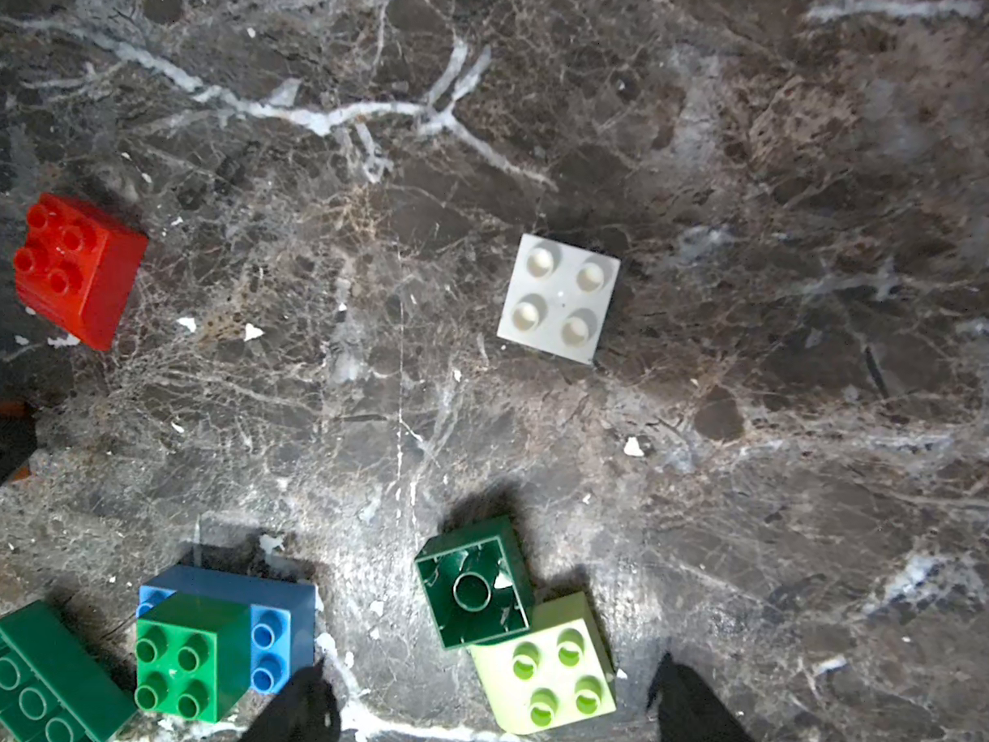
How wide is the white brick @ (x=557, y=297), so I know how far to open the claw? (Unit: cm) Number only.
3.2

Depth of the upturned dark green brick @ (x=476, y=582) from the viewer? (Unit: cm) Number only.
19.0

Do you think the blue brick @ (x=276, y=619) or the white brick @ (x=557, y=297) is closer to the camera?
white brick

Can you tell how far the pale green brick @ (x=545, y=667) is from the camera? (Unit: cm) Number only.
18.5

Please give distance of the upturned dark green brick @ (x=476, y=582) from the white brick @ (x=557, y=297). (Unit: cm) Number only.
9.5

